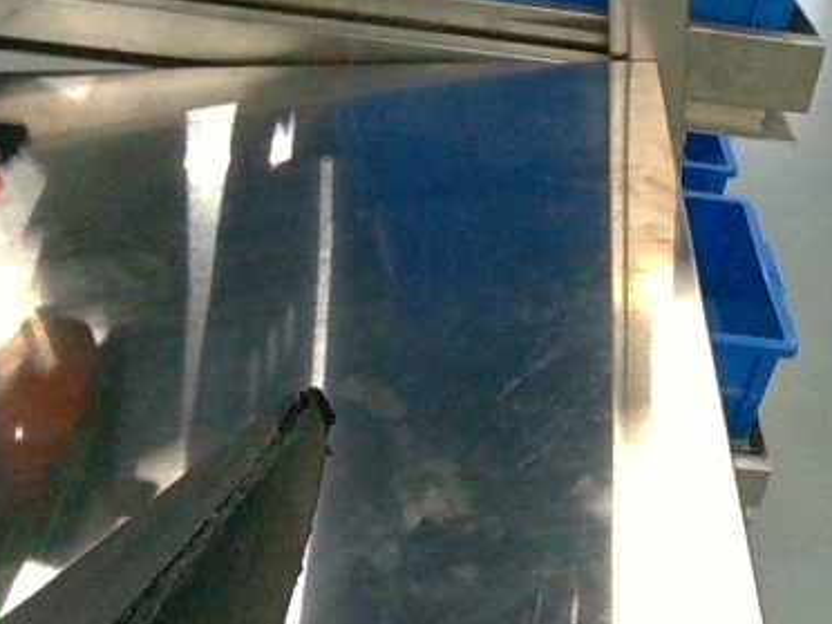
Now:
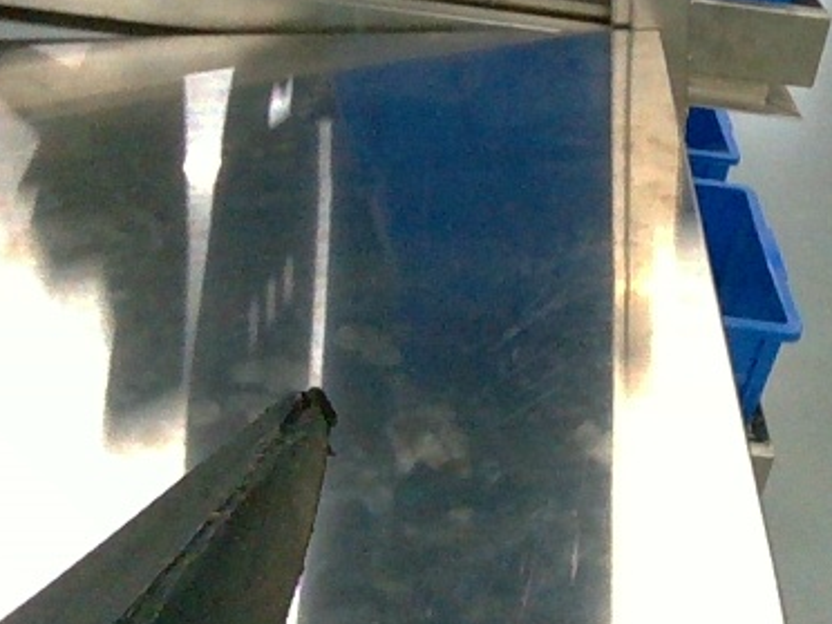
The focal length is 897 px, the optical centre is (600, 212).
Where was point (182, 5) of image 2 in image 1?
[186, 38]
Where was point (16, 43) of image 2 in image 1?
[24, 76]
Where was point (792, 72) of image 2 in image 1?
[788, 98]
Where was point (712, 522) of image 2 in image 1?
[705, 578]
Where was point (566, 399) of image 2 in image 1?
[566, 452]
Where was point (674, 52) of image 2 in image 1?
[671, 84]
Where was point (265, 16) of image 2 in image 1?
[268, 48]
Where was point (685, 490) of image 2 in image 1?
[680, 546]
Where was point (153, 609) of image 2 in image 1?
on the gripper
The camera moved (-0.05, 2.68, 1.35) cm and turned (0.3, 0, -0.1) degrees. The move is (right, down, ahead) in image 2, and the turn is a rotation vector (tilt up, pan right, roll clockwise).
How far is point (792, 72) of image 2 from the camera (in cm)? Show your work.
In image 1: (788, 98)
Lens distortion: small
With the camera's turn undone = (788, 98) rotated by (-0.3, 0, 0.1) degrees = (788, 103)
Shift in y = 103 - 72 = 31 px
Pixels from centre = 103 - 212 = -109 px
Depth = (focal length × move down - pixels from centre × move ahead) / shift = (897 × 2.68 - (-109) × 1.35) / 31 = (2403.96 - (-147.15)) / 31 = 2551.11 / 31 = 82.3 cm
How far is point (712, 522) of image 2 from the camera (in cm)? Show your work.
In image 1: (705, 578)
Lens distortion: small
With the camera's turn undone = (705, 578) rotated by (-0.3, 0, 0.1) degrees = (705, 584)
Shift in y = 584 - 522 = 62 px
Pixels from centre = 584 - 212 = 372 px
Depth = (focal length × move down - pixels from centre × move ahead) / shift = (897 × 2.68 - 372 × 1.35) / 62 = (2403.96 - 502.2) / 62 = 1901.76 / 62 = 30.7 cm
